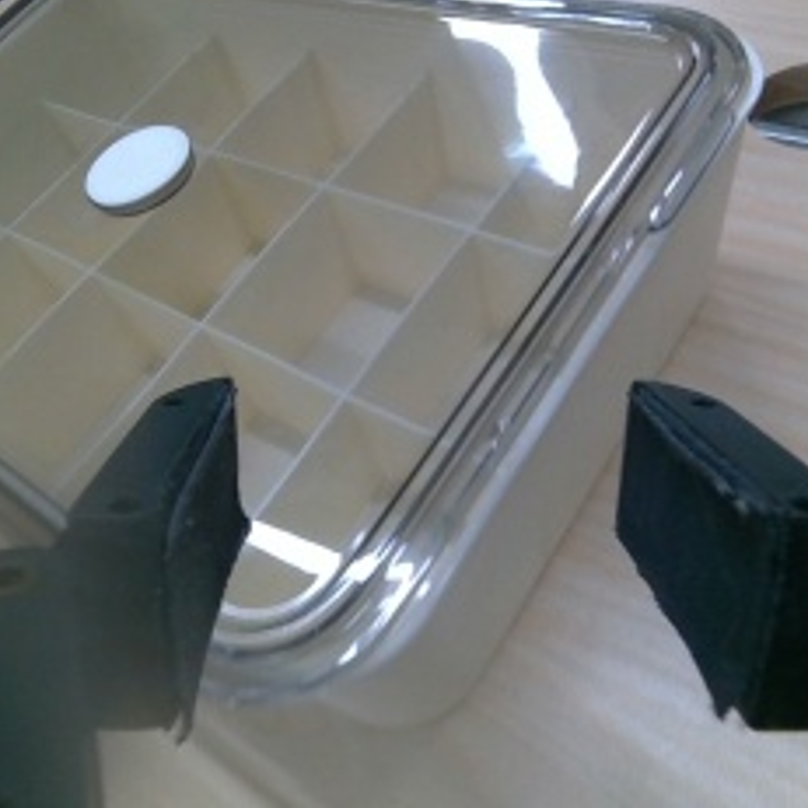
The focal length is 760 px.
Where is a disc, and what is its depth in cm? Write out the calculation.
Pixel: (138, 166)
Edge pixels: (90, 195), (190, 145)
Span in the image = √((190 − 90)² + (195 − 145)²) = 112 px
Real span ≈ 3.3 cm
Distance = focal length × real span ÷ span in the image = 760 × 3.3 ÷ 112 = 22.4 cm
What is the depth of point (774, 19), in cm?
30.7
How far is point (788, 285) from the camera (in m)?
0.238
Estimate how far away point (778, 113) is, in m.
0.305
